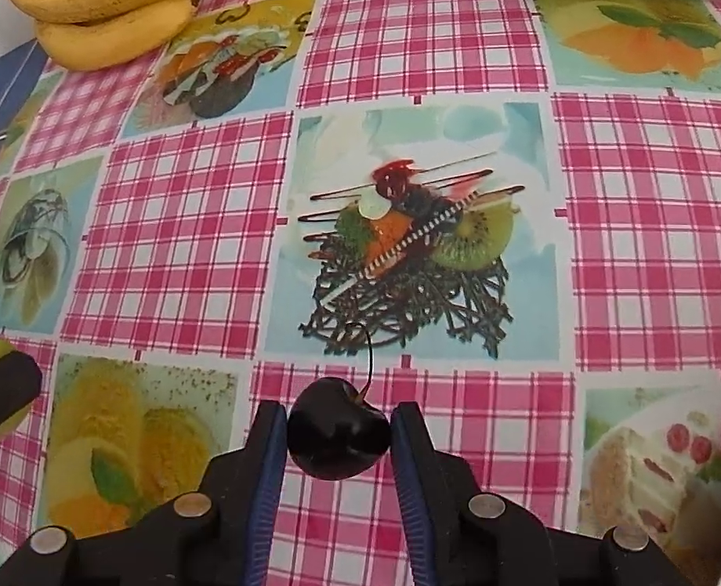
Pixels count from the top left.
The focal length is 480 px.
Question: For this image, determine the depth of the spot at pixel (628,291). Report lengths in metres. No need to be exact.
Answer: 0.16

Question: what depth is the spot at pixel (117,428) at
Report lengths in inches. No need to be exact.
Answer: 8

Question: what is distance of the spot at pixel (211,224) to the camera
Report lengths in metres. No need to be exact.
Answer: 0.22

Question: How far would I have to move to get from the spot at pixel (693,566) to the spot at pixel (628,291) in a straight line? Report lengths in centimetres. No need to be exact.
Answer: 11

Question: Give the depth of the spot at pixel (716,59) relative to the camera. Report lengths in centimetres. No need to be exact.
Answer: 18

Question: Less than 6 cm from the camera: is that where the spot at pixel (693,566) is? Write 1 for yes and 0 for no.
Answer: 0

